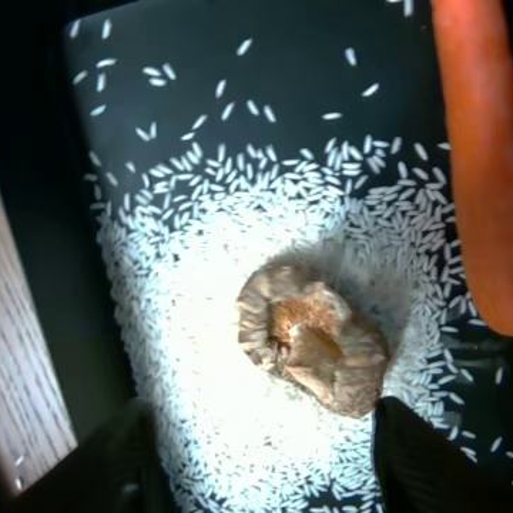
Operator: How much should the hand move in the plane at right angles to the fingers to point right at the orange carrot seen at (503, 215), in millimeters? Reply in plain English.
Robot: 80 millimeters to the right and 17 millimeters up in the gripper frame.
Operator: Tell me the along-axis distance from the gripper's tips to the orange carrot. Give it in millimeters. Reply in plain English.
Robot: Roughly 73 millimeters ahead of the tips.
